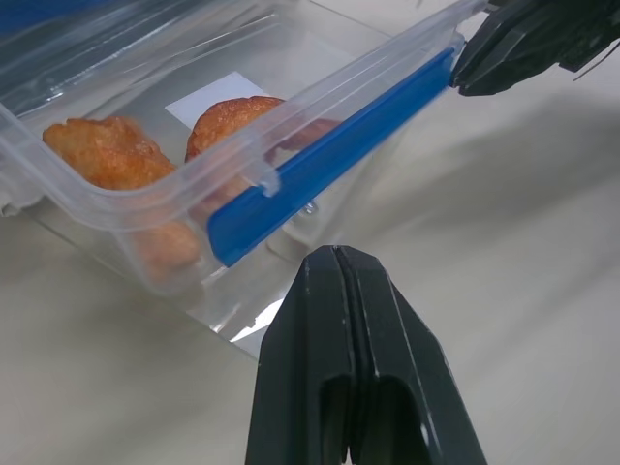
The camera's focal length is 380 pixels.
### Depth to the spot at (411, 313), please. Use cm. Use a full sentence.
The range from the camera to the spot at (411, 313) is 6.9 centimeters.

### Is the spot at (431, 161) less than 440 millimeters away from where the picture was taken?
Yes

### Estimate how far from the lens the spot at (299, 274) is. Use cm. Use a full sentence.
Measured from the camera, the spot at (299, 274) is 7.9 centimeters away.

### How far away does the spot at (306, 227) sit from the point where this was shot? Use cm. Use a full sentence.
The spot at (306, 227) has a depth from the camera of 21.4 centimeters.

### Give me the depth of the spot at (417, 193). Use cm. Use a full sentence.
Seen from the camera, the spot at (417, 193) lies at a depth of 23.7 centimeters.

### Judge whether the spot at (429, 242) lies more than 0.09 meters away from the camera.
Yes

